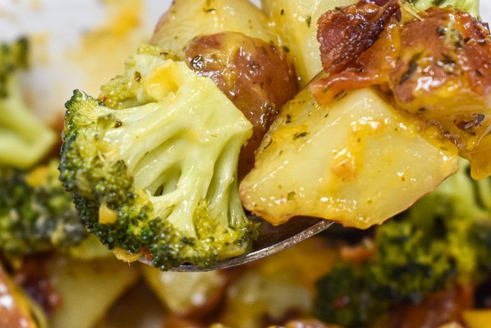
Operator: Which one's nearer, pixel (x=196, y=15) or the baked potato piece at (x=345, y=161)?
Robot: The baked potato piece at (x=345, y=161).
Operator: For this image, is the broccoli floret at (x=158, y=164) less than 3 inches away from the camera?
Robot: No.
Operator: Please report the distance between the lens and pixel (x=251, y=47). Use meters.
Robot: ~0.191 meters.
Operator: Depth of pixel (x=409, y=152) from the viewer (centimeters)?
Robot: ~17.2 centimeters.
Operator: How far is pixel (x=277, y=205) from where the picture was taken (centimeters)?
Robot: ~17.2 centimeters.
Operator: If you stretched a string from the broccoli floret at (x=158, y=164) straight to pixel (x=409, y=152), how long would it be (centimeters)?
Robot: ~4.5 centimeters.
